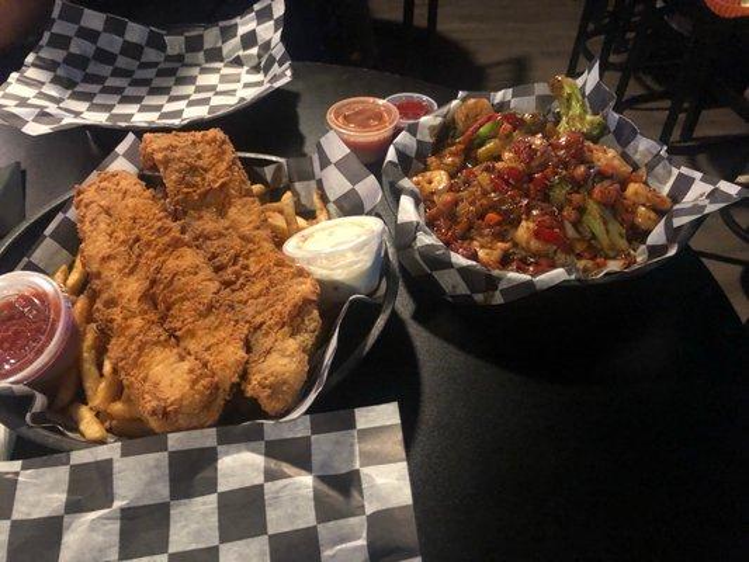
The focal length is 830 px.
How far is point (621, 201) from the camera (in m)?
0.642
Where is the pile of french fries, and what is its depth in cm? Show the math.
Pixel: (93, 364)
Endpoints: (54, 409), (318, 193)
Size in the image = sqrt((318 - 54)^2 + (409 - 193)^2) = 341 px
Physical size: about 21.6 cm
Depth = focal length * physical size / size in the image = 830 * 21.6 / 341 = 52.6 cm
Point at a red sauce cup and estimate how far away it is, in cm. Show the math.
Pixel: (364, 125)
Endpoints: (336, 103), (388, 145)
Size in the image = sqrt((388 - 336)^2 + (145 - 103)^2) = 67 px
Physical size: about 5.8 cm
Depth = focal length * physical size / size in the image = 830 * 5.8 / 67 = 71.9 cm
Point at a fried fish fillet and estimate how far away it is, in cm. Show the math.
Pixel: (242, 259)
Endpoints: (180, 132), (295, 402)
Size in the image = sqrt((295 - 180)^2 + (402 - 132)^2) = 293 px
Physical size: about 20.2 cm
Depth = focal length * physical size / size in the image = 830 * 20.2 / 293 = 57.2 cm
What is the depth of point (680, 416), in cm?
52.3
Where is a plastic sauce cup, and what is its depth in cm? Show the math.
Pixel: (340, 256)
Endpoints: (284, 252), (381, 256)
Size in the image = sqrt((381 - 284)^2 + (256 - 252)^2) = 97 px
Physical size: about 6.6 cm
Depth = focal length * physical size / size in the image = 830 * 6.6 / 97 = 56.5 cm
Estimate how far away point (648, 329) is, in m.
0.573
